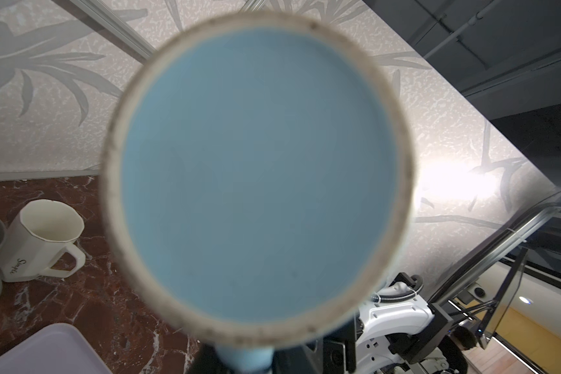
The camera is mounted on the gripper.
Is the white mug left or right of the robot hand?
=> Left.
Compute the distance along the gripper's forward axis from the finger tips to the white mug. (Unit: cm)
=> 19.0 cm.
